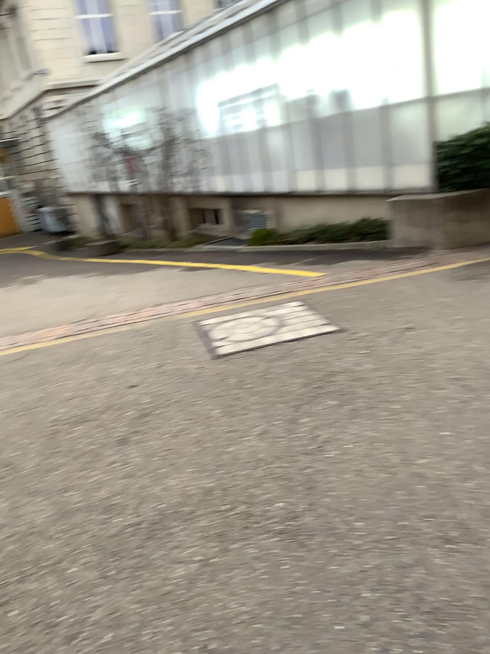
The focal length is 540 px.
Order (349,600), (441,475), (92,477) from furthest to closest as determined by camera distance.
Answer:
1. (92,477)
2. (441,475)
3. (349,600)

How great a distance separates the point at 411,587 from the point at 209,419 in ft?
5.52

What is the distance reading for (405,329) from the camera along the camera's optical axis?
4391 millimetres

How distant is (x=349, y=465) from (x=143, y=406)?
1563 millimetres

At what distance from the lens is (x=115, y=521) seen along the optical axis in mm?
2473

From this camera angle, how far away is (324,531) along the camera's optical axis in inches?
87.4

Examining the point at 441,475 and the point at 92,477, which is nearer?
the point at 441,475

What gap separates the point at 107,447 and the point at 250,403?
3.00ft

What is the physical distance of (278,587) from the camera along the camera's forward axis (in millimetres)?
1973

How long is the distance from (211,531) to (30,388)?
2498 mm

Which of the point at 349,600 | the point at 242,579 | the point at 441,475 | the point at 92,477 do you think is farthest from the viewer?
the point at 92,477

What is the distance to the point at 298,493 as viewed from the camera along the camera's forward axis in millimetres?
2490

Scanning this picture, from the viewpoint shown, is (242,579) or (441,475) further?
(441,475)

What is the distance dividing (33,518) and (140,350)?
2251mm

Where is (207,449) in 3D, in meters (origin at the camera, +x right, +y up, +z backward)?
(-0.21, -0.72, -2.98)

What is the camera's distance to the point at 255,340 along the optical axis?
456cm

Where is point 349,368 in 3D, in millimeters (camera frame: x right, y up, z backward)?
(742, -337, -3783)

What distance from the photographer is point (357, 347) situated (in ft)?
13.6

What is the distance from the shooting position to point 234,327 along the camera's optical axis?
497cm

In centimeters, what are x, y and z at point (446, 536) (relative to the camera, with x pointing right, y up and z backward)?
(79, -84, -210)

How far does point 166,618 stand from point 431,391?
81.4 inches

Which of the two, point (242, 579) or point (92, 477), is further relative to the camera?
point (92, 477)

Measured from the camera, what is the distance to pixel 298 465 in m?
2.71
